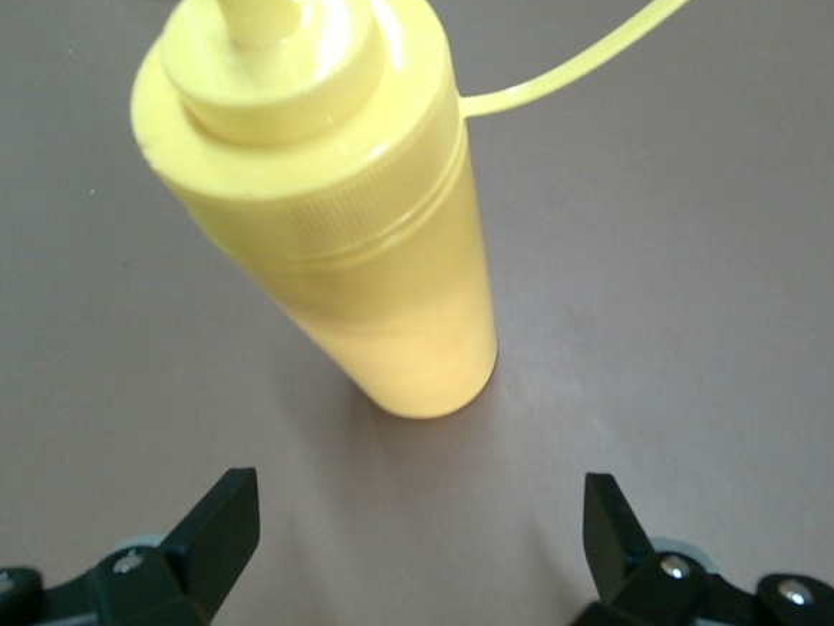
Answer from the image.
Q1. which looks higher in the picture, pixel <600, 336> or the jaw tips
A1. Pixel <600, 336>.

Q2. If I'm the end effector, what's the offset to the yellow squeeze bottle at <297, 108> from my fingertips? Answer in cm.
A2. Left by 1.6 cm, up by 9.6 cm, back by 6.5 cm.

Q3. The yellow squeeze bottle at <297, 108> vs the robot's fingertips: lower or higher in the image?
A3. Higher.

